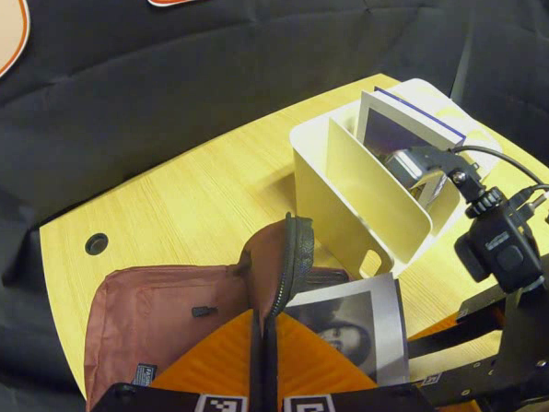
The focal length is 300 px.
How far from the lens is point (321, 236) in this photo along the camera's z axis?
49.5cm

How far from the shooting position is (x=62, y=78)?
1.070 feet

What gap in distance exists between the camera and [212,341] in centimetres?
11.0

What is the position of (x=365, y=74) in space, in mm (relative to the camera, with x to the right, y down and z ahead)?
(283, -449, 786)

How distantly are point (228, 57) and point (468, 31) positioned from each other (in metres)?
1.13

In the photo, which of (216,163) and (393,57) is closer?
(216,163)

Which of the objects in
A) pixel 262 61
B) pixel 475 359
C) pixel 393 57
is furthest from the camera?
pixel 393 57

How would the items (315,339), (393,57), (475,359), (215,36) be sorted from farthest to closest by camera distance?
(393,57) → (215,36) → (475,359) → (315,339)

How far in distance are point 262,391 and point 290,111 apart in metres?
0.76

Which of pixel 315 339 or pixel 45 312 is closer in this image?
pixel 315 339

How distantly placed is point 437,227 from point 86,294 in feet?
2.12

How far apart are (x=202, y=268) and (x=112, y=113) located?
0.34 m

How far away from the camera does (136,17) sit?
0.32 meters

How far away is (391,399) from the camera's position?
64 millimetres

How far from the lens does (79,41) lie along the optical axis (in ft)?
0.97

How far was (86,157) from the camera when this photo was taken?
0.48 m

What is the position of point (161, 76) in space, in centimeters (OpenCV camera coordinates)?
(-19.3, -25.5, 44.2)

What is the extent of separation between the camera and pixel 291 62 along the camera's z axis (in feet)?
1.94

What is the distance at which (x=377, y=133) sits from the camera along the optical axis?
41.1cm

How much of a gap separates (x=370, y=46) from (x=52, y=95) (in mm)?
777

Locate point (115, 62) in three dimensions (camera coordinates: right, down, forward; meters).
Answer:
(-0.246, -0.257, 0.364)

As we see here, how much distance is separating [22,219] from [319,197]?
0.62 m
